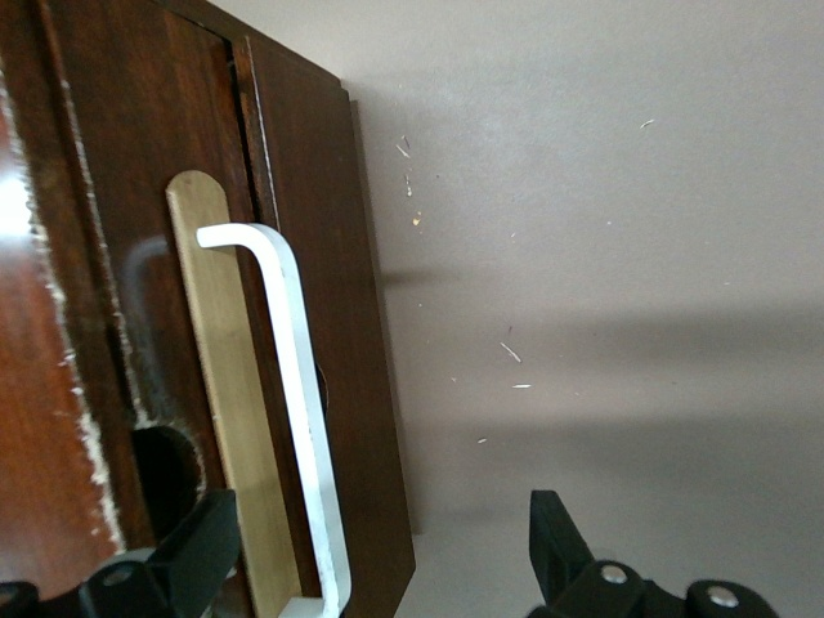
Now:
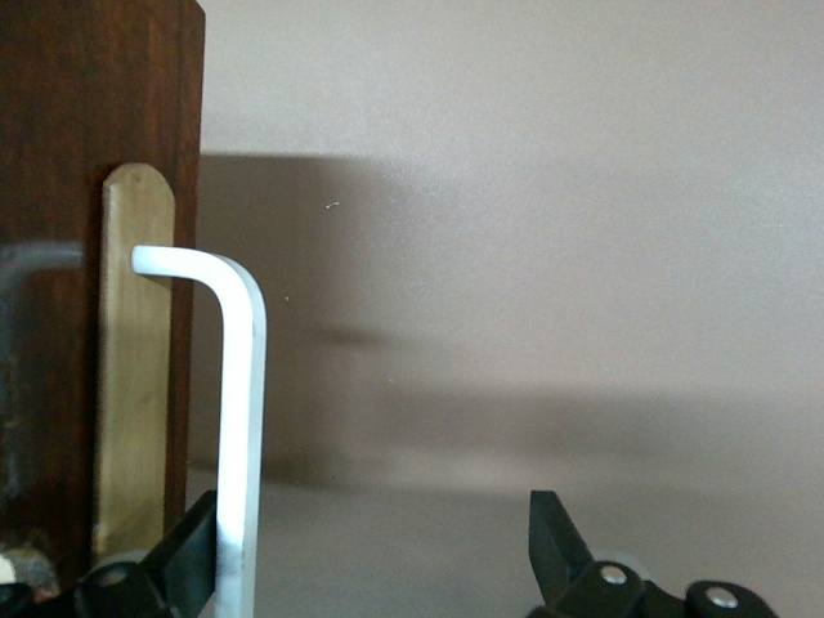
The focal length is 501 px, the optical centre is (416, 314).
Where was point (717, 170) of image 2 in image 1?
out of view
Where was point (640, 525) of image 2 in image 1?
out of view
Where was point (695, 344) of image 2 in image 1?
out of view
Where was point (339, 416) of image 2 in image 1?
[678, 323]
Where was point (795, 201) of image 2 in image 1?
out of view
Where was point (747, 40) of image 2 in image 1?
out of view
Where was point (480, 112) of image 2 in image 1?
out of view
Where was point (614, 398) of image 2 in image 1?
out of view
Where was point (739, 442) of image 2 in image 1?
out of view
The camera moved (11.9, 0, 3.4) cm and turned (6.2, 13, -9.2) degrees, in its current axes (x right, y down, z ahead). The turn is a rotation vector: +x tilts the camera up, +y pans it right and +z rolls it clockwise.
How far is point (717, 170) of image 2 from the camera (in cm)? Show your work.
Same point in image 1: out of view, so can't triangulate
Depth: about 24.5 cm
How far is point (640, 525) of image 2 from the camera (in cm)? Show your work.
Same point in image 1: out of view, so can't triangulate
Depth: about 25.7 cm
